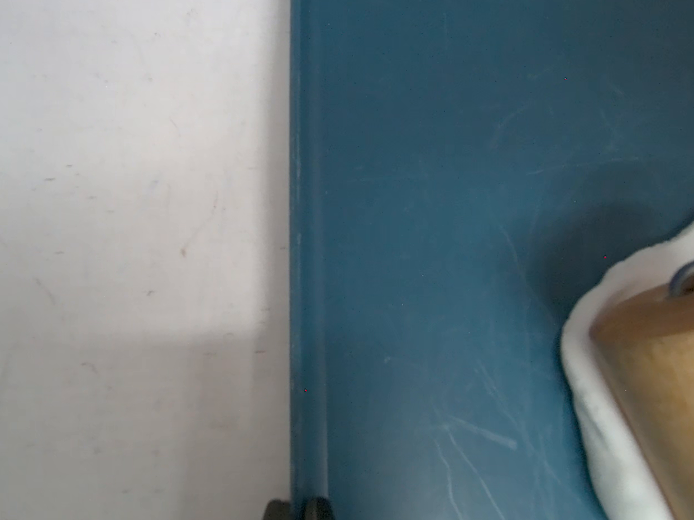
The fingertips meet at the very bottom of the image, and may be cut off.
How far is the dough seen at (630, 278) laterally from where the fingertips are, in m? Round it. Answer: Right: 0.09 m
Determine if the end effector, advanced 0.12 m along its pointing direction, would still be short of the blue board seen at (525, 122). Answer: No
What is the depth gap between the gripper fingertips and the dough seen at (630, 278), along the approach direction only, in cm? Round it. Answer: 3 cm
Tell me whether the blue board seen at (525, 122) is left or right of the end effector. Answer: Right
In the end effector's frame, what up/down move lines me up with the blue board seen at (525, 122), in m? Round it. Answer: Up: 0.08 m
